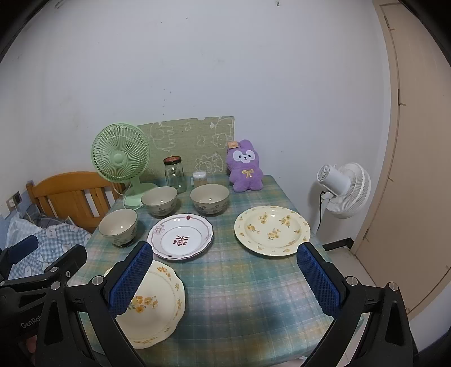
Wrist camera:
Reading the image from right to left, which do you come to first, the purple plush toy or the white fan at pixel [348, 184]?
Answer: the white fan
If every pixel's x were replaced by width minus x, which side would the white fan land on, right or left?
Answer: left
